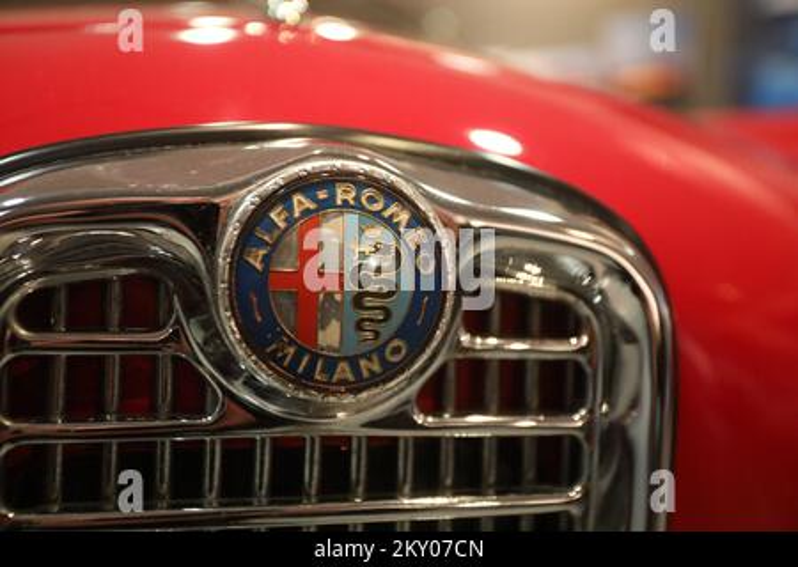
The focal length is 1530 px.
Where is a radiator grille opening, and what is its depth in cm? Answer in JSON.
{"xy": [98, 307], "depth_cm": 39.0}
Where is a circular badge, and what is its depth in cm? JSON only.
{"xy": [336, 282], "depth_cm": 38.5}
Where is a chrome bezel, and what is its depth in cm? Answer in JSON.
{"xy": [266, 376], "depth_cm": 38.8}
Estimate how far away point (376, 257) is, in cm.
38.7
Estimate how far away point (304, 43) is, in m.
0.442
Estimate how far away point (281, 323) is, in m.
0.383
